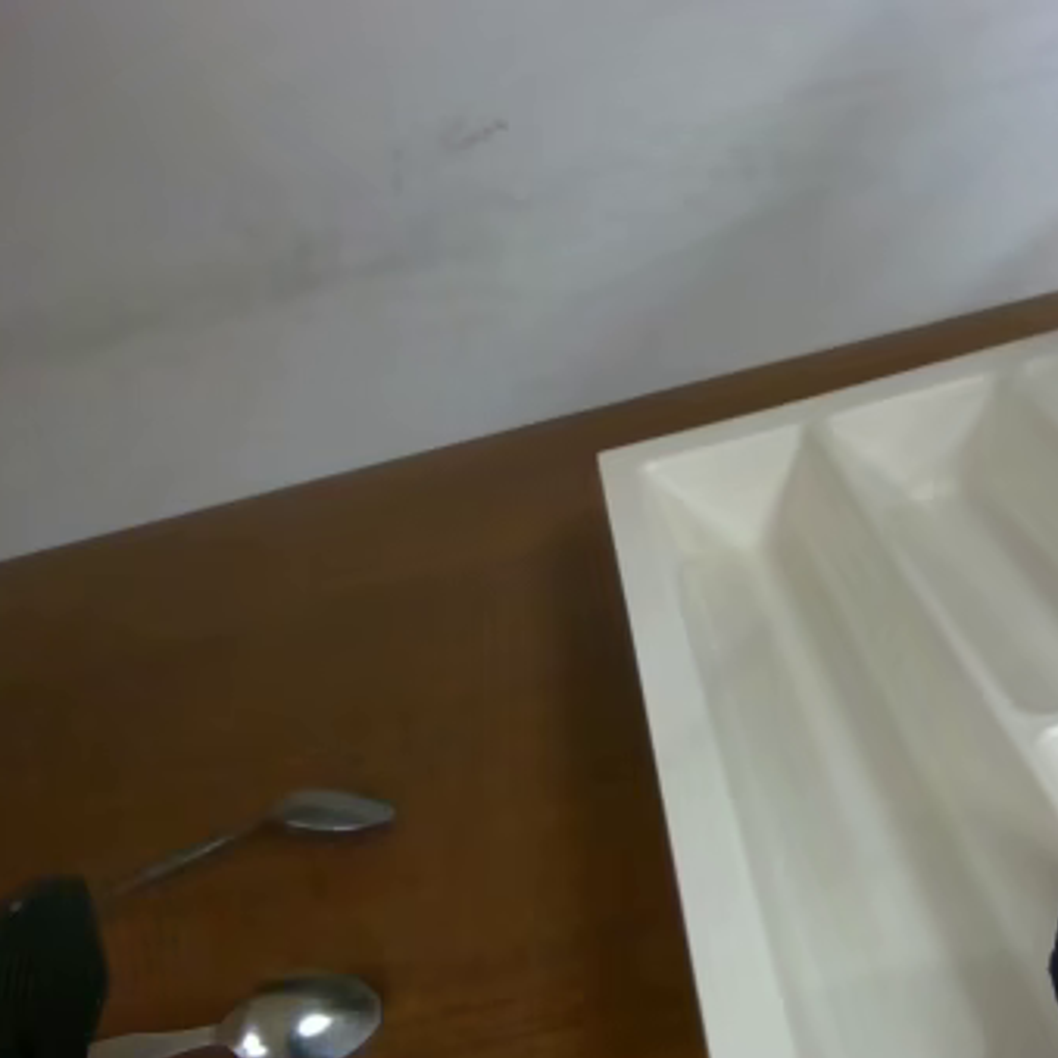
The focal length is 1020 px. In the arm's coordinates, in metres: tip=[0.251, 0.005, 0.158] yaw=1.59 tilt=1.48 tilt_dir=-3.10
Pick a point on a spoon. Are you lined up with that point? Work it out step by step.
Spoon: at (304, 1025)
Going straight down, the gripper lands: below the image
Error right in the image ≈ -0.120 m
Error up in the image ≈ 0.109 m
Image right, in the arm's axes = (cos(yaw), sin(yaw)) = (cos(1.59), sin(1.59)) = (-0.019, 1.000)
Image up, in the arm's axes = (-sin(yaw), cos(yaw)) = (-1.000, -0.019)
Move = error right · image right + error up · image up = -0.120 · (-0.019, 1.000) + 0.109 · (-1.000, -0.019) = (-0.107, -0.122) m
New position = tip + move = (0.251, 0.005) + (-0.107, -0.122) = (0.144, -0.117) m
Distance to move = √((-0.107)² + (-0.122)²) = 0.162 m
Lined up (within 0.02 m)? 0.162 ≥ 0.02, so no
